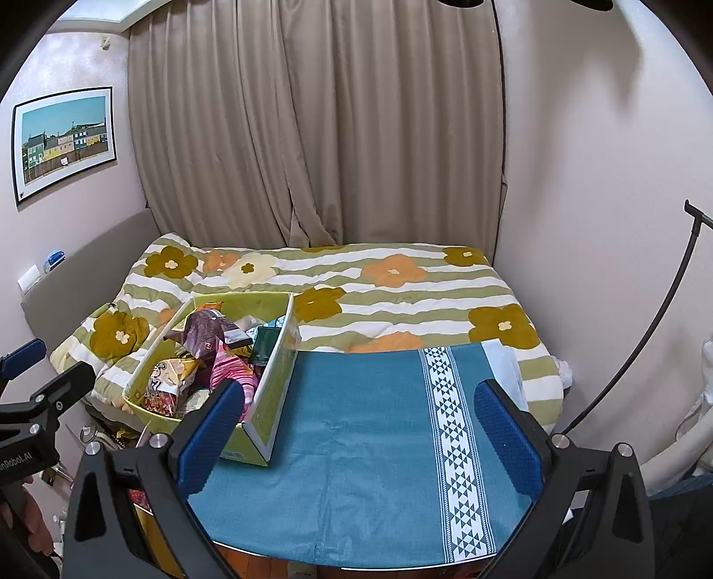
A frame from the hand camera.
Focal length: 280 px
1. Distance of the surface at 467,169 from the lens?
Its depth is about 50.7in.
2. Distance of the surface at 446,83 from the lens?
Its depth is about 39.5in.
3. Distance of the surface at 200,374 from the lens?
Its depth is about 15.6in.
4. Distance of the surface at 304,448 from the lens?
Its depth is about 16.4in.
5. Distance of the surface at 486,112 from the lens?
Its depth is about 41.6in.
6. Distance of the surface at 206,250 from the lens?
Its depth is about 58.8in.
